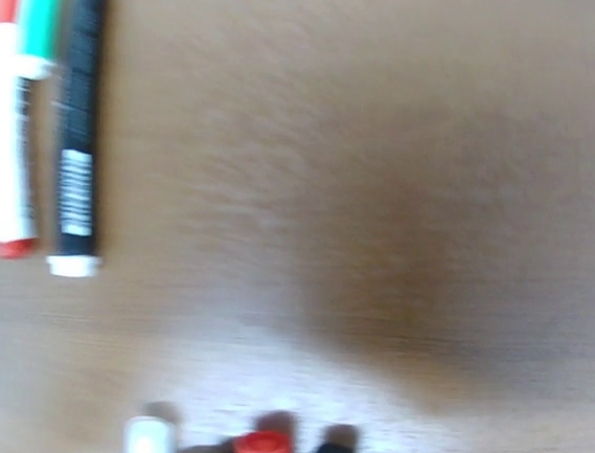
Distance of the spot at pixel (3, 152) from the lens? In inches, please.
5.9
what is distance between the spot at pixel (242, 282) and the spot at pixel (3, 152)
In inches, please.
4.5
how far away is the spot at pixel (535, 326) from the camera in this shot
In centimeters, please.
12.1
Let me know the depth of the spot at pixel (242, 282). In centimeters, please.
14.2
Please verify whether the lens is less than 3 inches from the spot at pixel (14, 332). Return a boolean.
False
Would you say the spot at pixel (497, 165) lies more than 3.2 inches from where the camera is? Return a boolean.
True
